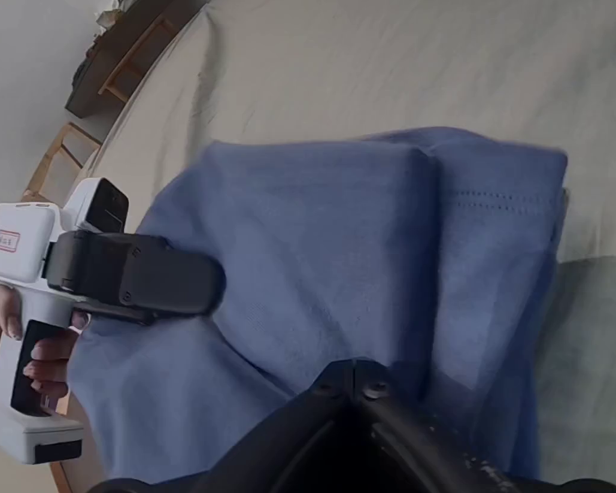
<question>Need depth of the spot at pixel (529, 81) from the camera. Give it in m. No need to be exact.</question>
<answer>Around 0.12 m.</answer>
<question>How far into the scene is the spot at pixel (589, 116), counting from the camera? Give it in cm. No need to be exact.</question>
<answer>Around 10 cm.</answer>
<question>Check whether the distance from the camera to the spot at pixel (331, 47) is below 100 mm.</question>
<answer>No.</answer>
